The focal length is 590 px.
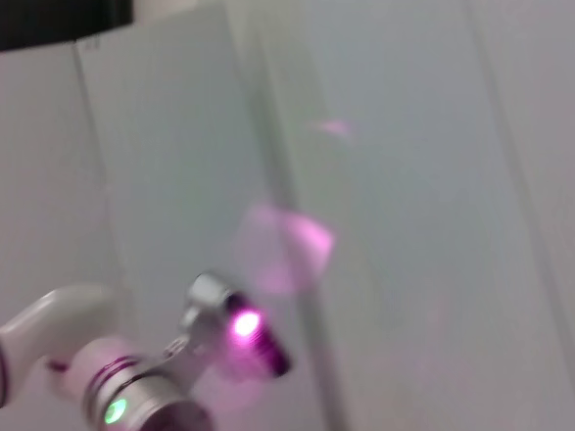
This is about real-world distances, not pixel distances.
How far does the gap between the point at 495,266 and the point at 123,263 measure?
0.918 metres

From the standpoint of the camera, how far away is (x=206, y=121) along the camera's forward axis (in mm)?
1358

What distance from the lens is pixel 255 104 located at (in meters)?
1.361

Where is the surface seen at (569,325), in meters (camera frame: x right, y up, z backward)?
(0.258, -0.101, -0.544)

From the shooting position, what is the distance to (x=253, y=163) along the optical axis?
1346 mm

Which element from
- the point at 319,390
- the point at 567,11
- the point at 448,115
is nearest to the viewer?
the point at 567,11

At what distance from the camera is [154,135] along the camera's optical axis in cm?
136.0

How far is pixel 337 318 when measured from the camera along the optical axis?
1.169 meters

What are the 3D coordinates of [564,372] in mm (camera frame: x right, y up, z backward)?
(265, -150, -569)

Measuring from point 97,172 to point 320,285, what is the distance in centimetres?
56.9

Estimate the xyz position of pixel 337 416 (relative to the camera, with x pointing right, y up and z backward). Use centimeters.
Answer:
(11.0, -44.1, -130.5)

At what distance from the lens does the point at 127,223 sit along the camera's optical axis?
4.401 ft

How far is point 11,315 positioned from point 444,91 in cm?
108.1

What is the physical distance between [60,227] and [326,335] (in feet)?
2.079

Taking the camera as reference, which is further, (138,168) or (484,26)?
(138,168)

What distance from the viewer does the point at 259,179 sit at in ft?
4.404

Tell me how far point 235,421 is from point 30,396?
0.442m

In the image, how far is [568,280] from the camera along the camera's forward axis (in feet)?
1.716

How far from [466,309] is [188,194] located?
791 mm

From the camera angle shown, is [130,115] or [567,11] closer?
[567,11]

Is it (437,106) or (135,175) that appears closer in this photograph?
(437,106)

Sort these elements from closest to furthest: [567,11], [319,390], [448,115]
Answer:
1. [567,11]
2. [448,115]
3. [319,390]

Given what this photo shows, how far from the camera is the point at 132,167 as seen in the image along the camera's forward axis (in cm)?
135.4
